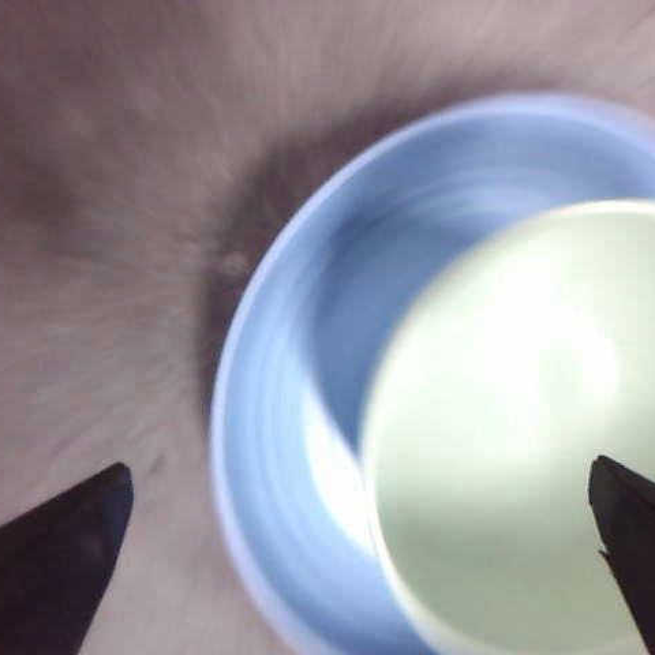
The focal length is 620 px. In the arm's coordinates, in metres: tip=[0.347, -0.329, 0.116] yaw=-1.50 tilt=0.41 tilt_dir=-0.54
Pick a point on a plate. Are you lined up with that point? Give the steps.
Plate: at (279, 410)
Spot straight below the gripper: (305, 411)
Offset right in the picture ≈ -0.009 m
Offset up in the picture ≈ 0.001 m
Picture right, in the arm's axes = (cos(yaw), sin(yaw)) = (cos(-1.50), sin(-1.50)) = (0.071, -0.997)
Picture up, in the arm's axes = (-sin(yaw), cos(yaw)) = (0.997, 0.071)
Move = offset right * picture right + offset up * picture up = -0.009 * (0.071, -0.997) + 0.001 * (0.997, 0.071) = (0.000, 0.009) m
Target = tip + move = (0.347, -0.329) + (0.000, 0.009) = (0.347, -0.320) m
Distance to move = sqrt(0.000^2 + 0.009^2) = 0.009 m
Lined up (within 0.02 m)? 0.009 < 0.02, so yes
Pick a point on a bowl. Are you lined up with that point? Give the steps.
Bowl: at (558, 423)
Spot straight below the gripper: (305, 411)
Offset right in the picture ≈ 0.096 m
Offset up in the picture ≈ -0.010 m
Picture right, in the arm's axes = (cos(yaw), sin(yaw)) = (cos(-1.50), sin(-1.50)) = (0.071, -0.997)
Picture up, in the arm's axes = (-sin(yaw), cos(yaw)) = (0.997, 0.071)
Move = offset right * picture right + offset up * picture up = 0.096 * (0.071, -0.997) + (-0.010) * (0.997, 0.071) = (-0.003, -0.096) m
Target = tip + move = (0.347, -0.329) + (-0.003, -0.096) = (0.344, -0.425) m
Distance to move = sqrt((-0.003)^2 + (-0.096)^2) = 0.096 m
Lined up (within 0.02 m)? 0.096 >= 0.02, so no
